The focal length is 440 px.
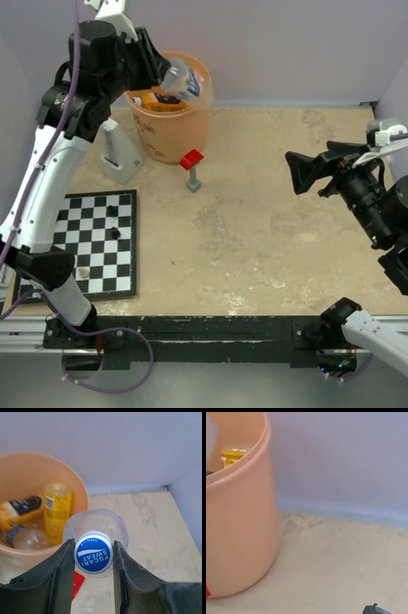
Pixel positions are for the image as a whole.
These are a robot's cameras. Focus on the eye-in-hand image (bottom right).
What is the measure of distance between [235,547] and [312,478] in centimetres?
24.9

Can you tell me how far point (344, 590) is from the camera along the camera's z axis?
689mm

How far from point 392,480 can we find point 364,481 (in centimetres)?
4.7

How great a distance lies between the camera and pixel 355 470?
777 millimetres

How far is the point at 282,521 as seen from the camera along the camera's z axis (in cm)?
81.7

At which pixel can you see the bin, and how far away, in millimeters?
[214, 517], 560 millimeters

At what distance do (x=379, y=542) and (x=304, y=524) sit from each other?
136 millimetres

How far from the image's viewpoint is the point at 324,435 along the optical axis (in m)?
0.75

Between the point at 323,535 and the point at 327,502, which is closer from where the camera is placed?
the point at 323,535

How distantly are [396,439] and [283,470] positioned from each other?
0.690 ft

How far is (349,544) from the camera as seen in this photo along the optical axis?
760 mm

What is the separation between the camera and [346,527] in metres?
0.79

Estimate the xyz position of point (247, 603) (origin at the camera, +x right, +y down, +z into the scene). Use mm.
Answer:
(-94, 142, 679)

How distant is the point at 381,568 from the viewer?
0.72m

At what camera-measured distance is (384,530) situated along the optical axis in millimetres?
780

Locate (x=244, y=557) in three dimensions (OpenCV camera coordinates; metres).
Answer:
(-0.093, 0.067, 0.644)

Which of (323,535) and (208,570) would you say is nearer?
(208,570)
